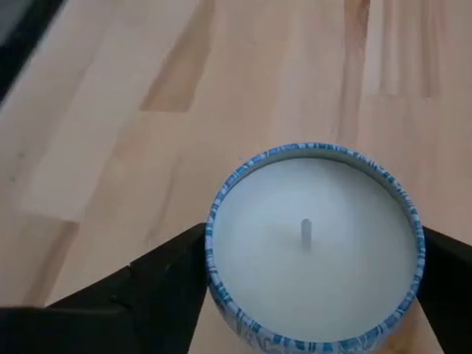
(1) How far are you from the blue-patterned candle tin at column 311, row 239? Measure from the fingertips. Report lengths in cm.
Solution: 1.2
